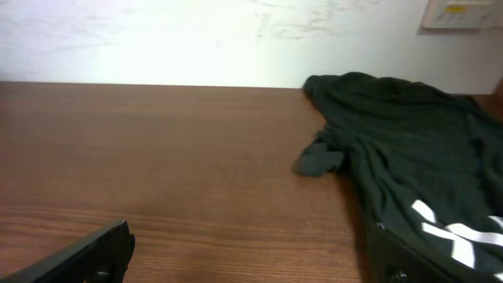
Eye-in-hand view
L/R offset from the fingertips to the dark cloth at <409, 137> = right by 0.25 meters
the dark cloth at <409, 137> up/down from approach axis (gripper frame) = down by 0.09 meters
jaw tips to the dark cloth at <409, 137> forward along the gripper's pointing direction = 0.30 meters
